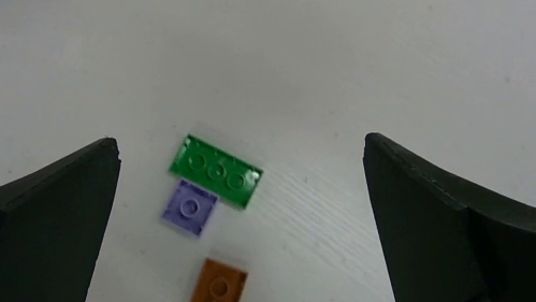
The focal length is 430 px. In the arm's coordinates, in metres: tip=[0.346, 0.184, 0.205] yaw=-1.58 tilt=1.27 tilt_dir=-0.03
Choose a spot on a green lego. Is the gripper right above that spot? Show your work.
Green lego: pixel (204, 164)
Going straight down, the gripper lands at: (228, 210)
Gap right in the image ≈ -0.019 m
Gap up in the image ≈ 0.032 m
Image right, in the arm's axes = (cos(yaw), sin(yaw)) = (cos(-1.58), sin(-1.58)) = (-0.009, -1.000)
Image up, in the arm's axes = (-sin(yaw), cos(yaw)) = (1.000, -0.009)
Move = gap right × image right + gap up × image up = -0.019 × (-0.009, -1.000) + 0.032 × (1.000, -0.009) = (0.032, 0.019) m
New position = tip + move = (0.346, 0.184) + (0.032, 0.019) = (0.378, 0.203) m
Distance to move = √(0.032² + 0.019²) = 0.037 m
Lined up (within 0.02 m)? 0.037 ≥ 0.02, so no
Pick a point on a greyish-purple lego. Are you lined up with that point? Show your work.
Greyish-purple lego: pixel (190, 207)
Going straight down, the gripper lands at: (228, 210)
Gap right in the image ≈ -0.028 m
Gap up in the image ≈ 0.000 m
Image right, in the arm's axes = (cos(yaw), sin(yaw)) = (cos(-1.58), sin(-1.58)) = (-0.009, -1.000)
Image up, in the arm's axes = (-sin(yaw), cos(yaw)) = (1.000, -0.009)
Move = gap right × image right + gap up × image up = -0.028 × (-0.009, -1.000) + 0.000 × (1.000, -0.009) = (0.000, 0.028) m
New position = tip + move = (0.346, 0.184) + (0.000, 0.028) = (0.346, 0.212) m
Distance to move = √(0.000² + 0.028²) = 0.028 m
Lined up (within 0.02 m)? 0.028 ≥ 0.02, so no
